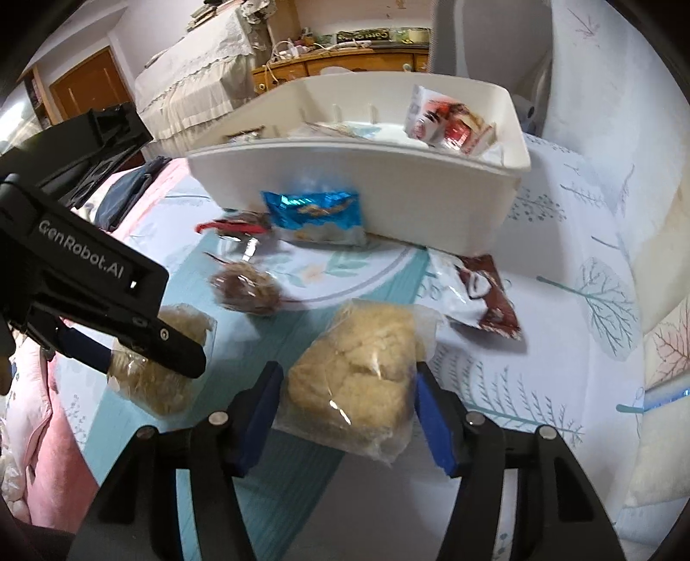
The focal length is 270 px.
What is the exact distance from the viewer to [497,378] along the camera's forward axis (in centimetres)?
13.7

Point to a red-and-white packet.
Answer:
[448, 125]

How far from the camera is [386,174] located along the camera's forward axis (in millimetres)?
147

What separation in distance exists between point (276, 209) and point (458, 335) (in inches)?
6.29

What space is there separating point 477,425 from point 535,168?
333 mm

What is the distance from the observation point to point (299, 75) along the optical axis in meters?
0.90

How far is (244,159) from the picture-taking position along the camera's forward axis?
0.18 metres

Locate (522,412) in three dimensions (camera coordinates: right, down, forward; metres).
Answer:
(0.106, 0.070, 0.122)

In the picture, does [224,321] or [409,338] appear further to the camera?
[224,321]

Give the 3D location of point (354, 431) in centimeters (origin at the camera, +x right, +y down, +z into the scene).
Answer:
(0.3, 5.6, 10.0)

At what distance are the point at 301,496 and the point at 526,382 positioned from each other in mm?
152

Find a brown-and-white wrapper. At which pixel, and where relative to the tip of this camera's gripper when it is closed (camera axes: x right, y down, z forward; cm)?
(483,298), offset (8.1, -3.5, 1.6)

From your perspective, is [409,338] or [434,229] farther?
[434,229]

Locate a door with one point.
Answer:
(90, 86)

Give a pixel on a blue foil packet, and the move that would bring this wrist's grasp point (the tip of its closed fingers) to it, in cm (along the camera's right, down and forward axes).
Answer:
(318, 215), offset (-2.1, -9.4, 5.4)

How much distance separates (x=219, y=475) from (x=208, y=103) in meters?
1.72

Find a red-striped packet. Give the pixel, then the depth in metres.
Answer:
(234, 225), 0.204 metres

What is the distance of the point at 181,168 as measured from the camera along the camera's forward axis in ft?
2.41

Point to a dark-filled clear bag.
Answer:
(247, 291)

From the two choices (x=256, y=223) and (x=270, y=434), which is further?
(x=256, y=223)

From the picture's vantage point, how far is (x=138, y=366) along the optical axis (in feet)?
0.37

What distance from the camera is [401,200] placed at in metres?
0.16

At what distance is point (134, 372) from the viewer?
4.37 inches
